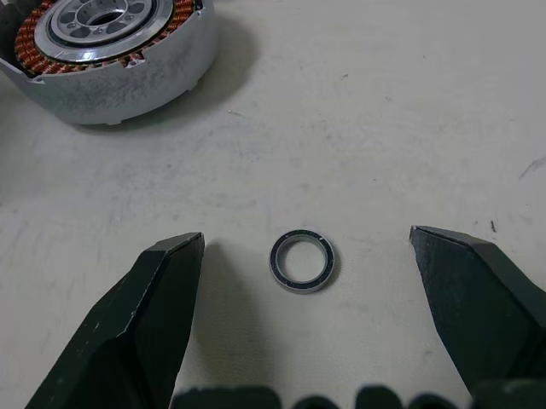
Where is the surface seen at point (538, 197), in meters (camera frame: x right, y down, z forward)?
(0.088, -0.003, 0.108)

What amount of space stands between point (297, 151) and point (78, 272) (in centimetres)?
8.4

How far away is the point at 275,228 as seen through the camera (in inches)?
4.29

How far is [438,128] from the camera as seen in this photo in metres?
0.124

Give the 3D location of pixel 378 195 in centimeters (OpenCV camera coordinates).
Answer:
(3.7, -0.3, 11.2)

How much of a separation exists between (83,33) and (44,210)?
0.239 feet

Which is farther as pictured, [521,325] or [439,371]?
[439,371]

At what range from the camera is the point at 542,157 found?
0.374 feet

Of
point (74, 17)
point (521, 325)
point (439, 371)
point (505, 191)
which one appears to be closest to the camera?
point (521, 325)

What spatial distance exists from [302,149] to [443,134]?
0.171 ft

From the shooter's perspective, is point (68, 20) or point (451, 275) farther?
point (68, 20)

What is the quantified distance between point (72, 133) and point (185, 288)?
9.4cm

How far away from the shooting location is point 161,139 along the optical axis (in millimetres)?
132

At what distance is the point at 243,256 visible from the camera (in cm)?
10.5

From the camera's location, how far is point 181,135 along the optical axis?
13.2cm

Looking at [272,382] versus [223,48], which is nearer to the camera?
[272,382]

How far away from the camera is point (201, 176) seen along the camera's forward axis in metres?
0.121

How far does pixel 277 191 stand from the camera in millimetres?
116

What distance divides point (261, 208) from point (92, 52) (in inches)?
3.43

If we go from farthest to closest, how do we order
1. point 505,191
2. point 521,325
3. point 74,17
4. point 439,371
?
1. point 74,17
2. point 505,191
3. point 439,371
4. point 521,325

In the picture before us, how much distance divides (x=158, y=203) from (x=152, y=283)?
5.3cm

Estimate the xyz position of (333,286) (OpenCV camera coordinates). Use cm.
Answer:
(1.9, 2.4, 9.9)

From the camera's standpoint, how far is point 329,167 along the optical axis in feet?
0.392
